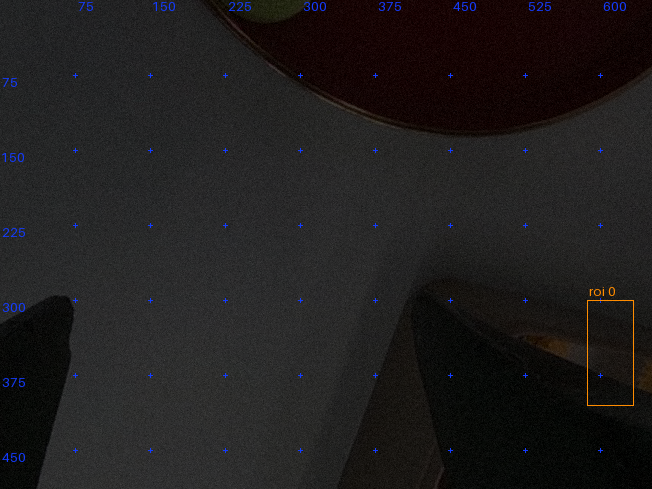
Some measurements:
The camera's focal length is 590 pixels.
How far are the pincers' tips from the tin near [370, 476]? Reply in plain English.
Right now, the tin near [370, 476] is 16.4 centimeters from the gripper tips.
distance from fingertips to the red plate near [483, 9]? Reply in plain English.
The gap between the jaw tips and the red plate near [483, 9] is about 18.1 centimeters.
